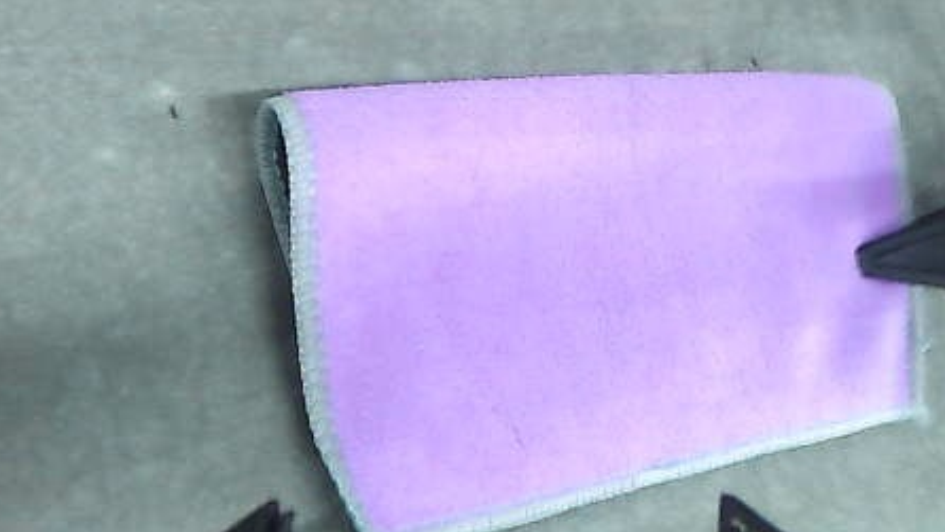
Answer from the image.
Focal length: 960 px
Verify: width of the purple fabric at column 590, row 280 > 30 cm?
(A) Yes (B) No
(B) No
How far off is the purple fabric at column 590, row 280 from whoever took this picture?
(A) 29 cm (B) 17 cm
(A) 29 cm
